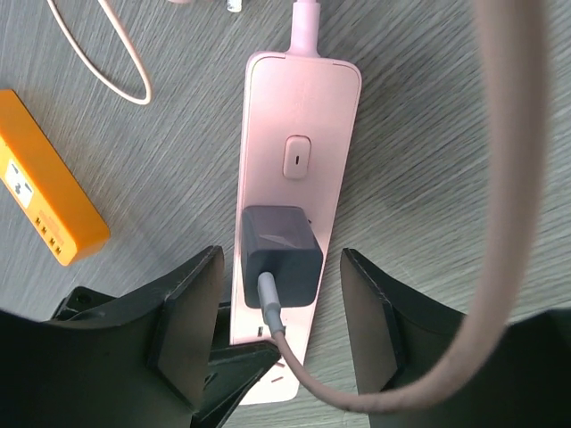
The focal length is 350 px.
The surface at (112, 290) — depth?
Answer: Roughly 34.1 centimetres from the viewpoint.
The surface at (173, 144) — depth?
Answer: Roughly 22.5 centimetres from the viewpoint.
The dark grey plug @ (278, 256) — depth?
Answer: Roughly 12.4 centimetres from the viewpoint.
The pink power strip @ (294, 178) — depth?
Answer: Roughly 14.6 centimetres from the viewpoint.
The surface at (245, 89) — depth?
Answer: Roughly 13.0 centimetres from the viewpoint.
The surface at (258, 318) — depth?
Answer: Roughly 18.6 centimetres from the viewpoint.
